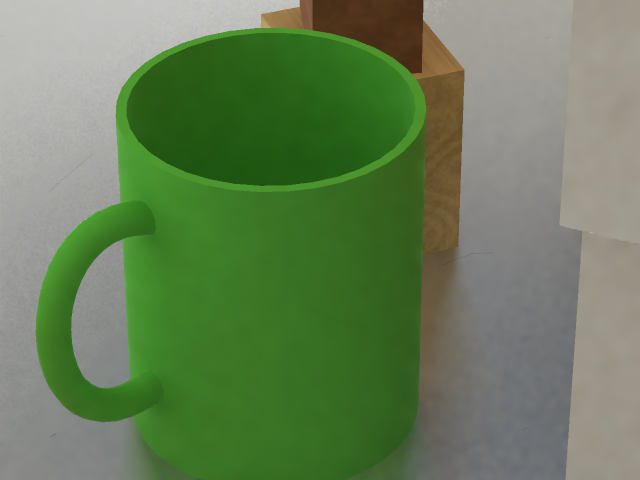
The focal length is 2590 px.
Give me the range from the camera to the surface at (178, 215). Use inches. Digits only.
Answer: 28.0
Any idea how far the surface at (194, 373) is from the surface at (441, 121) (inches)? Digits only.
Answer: 5.4
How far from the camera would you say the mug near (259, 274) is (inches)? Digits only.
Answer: 28.0
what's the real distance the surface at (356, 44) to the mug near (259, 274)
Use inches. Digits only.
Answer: 3.4
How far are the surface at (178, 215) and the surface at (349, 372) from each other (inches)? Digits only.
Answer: 2.8
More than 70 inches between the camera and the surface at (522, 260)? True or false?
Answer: False.
